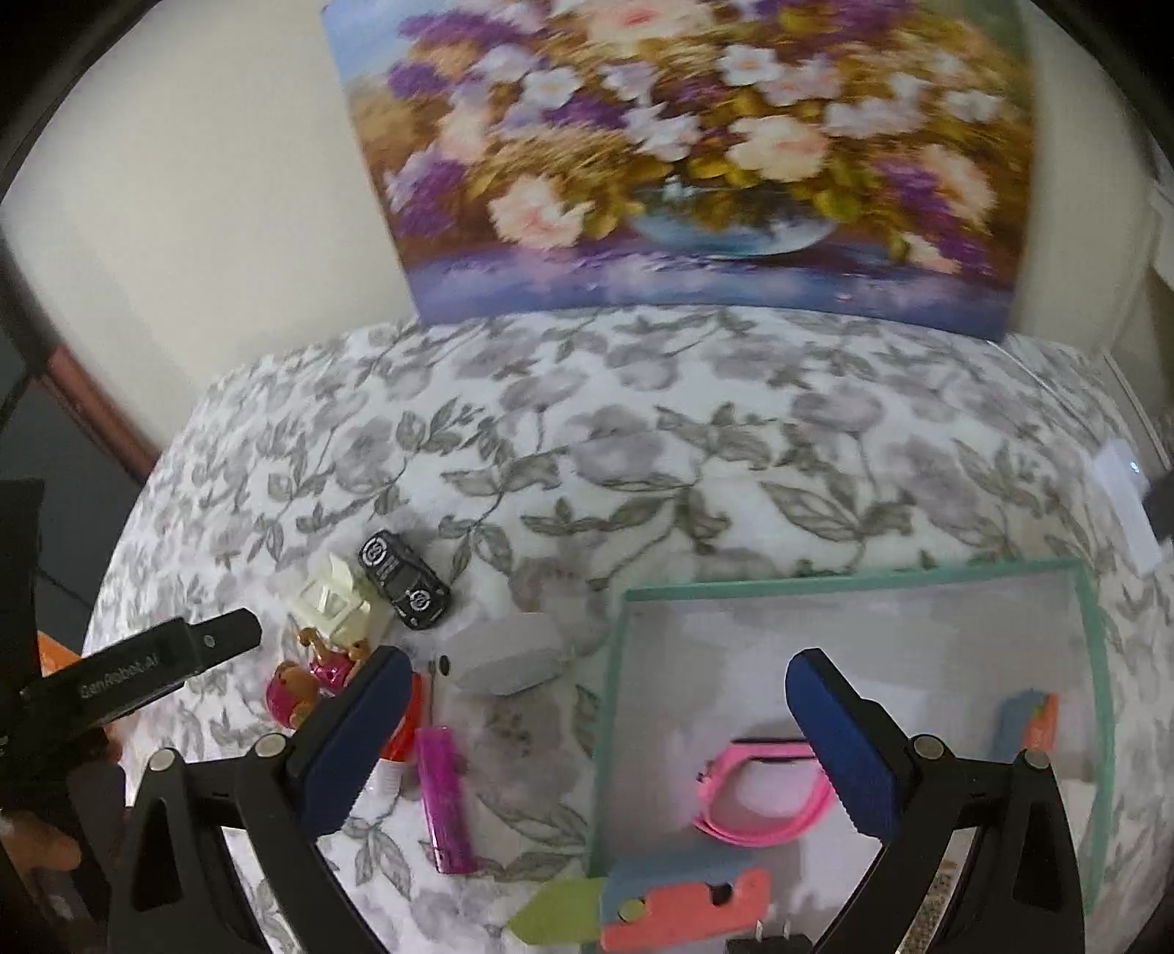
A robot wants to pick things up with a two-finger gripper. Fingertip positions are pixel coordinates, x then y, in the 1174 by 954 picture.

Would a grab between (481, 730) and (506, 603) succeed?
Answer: Yes

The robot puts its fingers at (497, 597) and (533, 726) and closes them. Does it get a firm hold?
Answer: Yes

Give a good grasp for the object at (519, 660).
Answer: [[488, 604], [537, 720]]

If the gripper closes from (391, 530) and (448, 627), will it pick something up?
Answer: Yes

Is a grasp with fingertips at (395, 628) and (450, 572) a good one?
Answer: Yes

